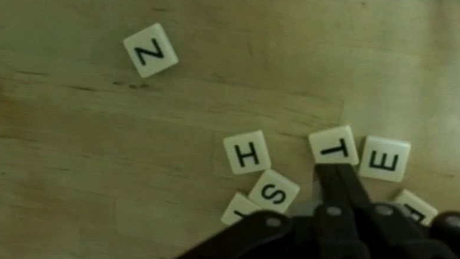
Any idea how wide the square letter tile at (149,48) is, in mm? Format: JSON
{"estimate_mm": 19}
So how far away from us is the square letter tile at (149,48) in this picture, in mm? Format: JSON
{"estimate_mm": 189}
